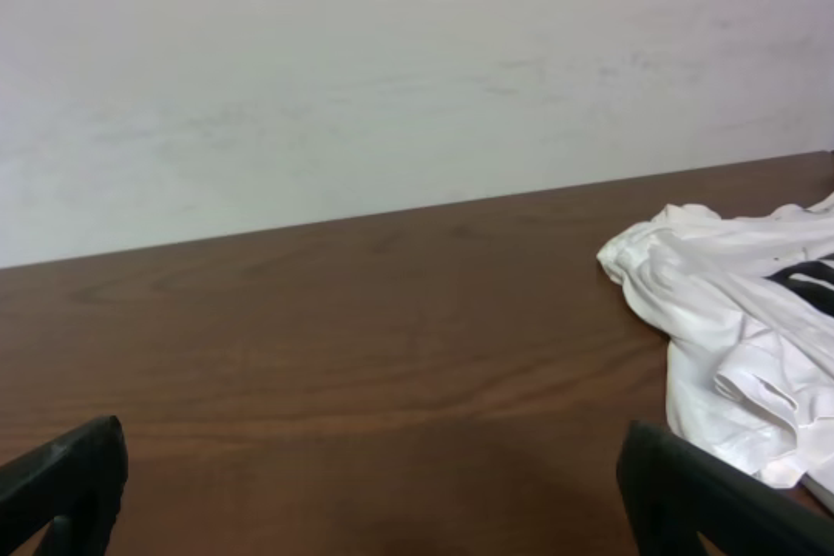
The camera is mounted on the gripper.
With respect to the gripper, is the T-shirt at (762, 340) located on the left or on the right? Easy: right.
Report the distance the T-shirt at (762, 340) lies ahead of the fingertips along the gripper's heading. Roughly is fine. Approx. 17 cm.
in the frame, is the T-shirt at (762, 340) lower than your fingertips No.
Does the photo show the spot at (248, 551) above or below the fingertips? The spot at (248, 551) appears below the fingertips in the photo.
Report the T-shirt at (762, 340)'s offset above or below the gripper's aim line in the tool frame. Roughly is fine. It's 8 cm down.
